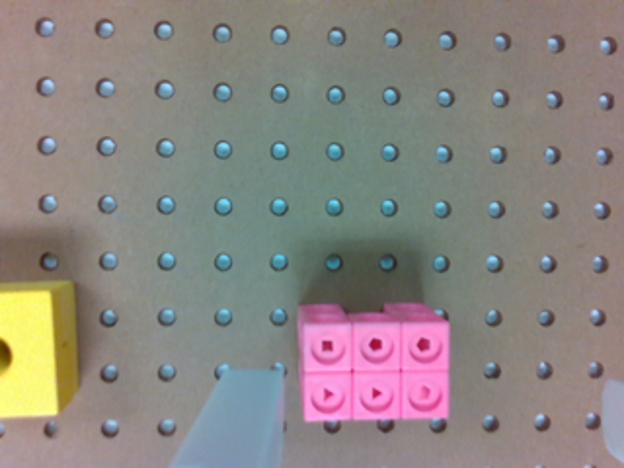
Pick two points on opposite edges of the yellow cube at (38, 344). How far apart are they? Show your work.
Real span ≈ 5.3 cm
Opposite edges: (38, 416), (39, 283)
Apparent span = sqrt((39 - 38)^2 + (416 - 283)^2) = 133 px
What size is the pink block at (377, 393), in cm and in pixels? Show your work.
Real span ≈ 1.8 cm
Opposite edges: (377, 373), (377, 418)
Apparent span = 418 - 373 = 45 px
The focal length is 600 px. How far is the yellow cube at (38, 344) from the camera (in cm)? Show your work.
Distance from the camera = focal length * real span / apparent span = 600 * 5.3 / 133 = 23.9 cm
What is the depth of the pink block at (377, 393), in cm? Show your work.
Distance from the camera = focal length * real span / apparent span = 600 * 1.8 / 45 = 24.0 cm
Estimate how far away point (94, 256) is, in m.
0.269
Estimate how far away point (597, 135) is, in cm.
28.3
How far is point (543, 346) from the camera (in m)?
0.288
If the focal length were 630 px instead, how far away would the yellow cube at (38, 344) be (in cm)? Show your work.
Distance from the camera = focal length * real span / apparent span = 630 * 5.3 / 133 = 25.1 cm
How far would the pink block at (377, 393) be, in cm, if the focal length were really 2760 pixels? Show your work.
Distance from the camera = focal length * real span / apparent span = 2760 * 1.8 / 45 = 110.4 cm
